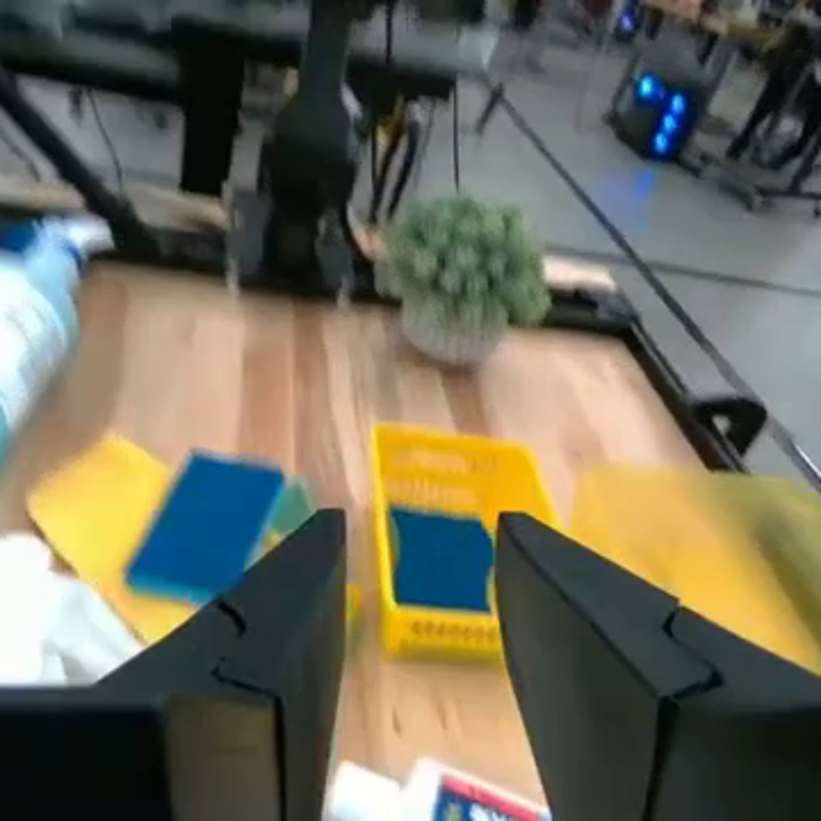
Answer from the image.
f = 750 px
**After rotating the picture half a turn, is the blue sponge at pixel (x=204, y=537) on the right or left of the green plant?**
right

**Starting from the middle of the photo, should the arm slide right or left to avoid the blue sponge?**
right

